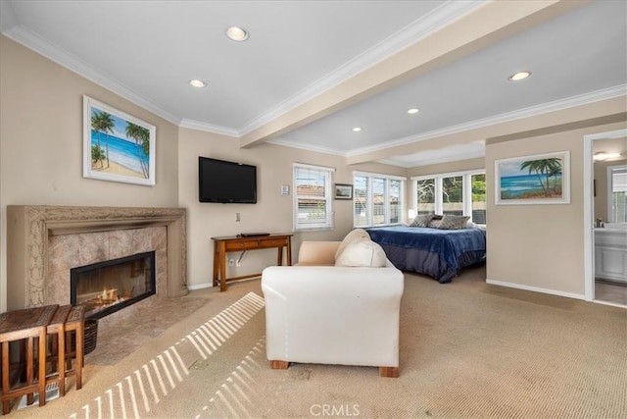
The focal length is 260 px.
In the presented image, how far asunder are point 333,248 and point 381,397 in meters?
1.84

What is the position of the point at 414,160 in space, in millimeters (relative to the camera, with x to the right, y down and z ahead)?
(2502, -1209, 6504)

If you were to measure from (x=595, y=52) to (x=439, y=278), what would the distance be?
121 inches

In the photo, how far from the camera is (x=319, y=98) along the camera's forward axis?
2648 millimetres

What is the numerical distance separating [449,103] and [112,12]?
3152mm

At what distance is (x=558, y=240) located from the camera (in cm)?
339

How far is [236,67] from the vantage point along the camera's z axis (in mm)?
2311

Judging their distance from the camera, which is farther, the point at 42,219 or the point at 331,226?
the point at 331,226

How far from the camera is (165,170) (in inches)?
134

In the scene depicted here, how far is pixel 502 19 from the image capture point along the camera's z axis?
148cm

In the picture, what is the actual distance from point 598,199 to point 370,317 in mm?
5293

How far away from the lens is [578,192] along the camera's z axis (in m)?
3.25

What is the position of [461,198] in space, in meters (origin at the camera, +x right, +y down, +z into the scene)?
(3.50, -0.25, 6.22)

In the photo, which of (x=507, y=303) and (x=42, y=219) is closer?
(x=42, y=219)

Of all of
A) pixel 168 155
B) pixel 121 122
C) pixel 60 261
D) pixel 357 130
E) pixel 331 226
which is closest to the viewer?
pixel 60 261

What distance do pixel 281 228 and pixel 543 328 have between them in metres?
3.56

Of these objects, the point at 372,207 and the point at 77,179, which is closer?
the point at 77,179

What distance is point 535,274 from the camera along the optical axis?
3580 mm

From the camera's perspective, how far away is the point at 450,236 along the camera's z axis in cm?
420

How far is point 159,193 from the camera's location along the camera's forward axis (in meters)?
3.29

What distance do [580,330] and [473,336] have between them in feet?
3.42

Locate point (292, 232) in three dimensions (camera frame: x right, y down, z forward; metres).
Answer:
(-0.38, 0.41, 4.76)

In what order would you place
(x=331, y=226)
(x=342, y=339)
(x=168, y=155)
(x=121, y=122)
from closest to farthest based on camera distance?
(x=342, y=339)
(x=121, y=122)
(x=168, y=155)
(x=331, y=226)
